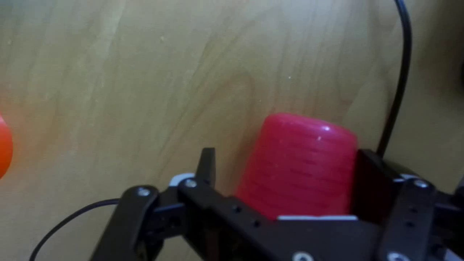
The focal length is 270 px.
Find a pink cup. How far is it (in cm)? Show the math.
Position in the image: (297, 167)
Endpoints: (246, 162), (353, 175)
Apparent size = √((353 − 246)² + (175 − 162)²) = 108 px
Physical size ≈ 6.3 cm
Distance = focal length × physical size ÷ apparent size = 270 × 6.3 ÷ 108 = 15.8 cm
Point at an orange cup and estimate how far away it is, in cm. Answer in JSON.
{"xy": [4, 146], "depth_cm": 19.5}
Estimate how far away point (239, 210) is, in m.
0.091
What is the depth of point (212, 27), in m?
0.187
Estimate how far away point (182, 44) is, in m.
0.189
